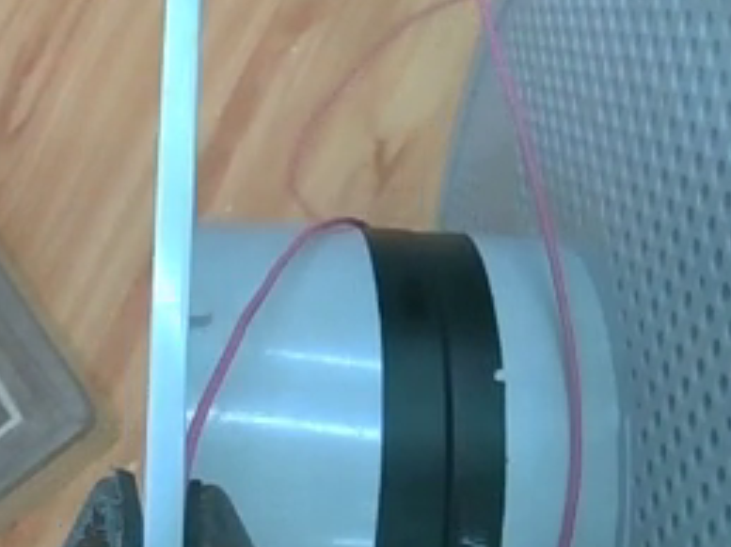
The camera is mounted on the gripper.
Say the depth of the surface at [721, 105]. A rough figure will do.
about 14 cm
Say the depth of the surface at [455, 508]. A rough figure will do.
about 17 cm
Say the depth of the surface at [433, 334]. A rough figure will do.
about 17 cm
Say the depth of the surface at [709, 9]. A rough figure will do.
about 15 cm
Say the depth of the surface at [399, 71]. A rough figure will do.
about 47 cm
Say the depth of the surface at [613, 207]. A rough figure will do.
about 17 cm
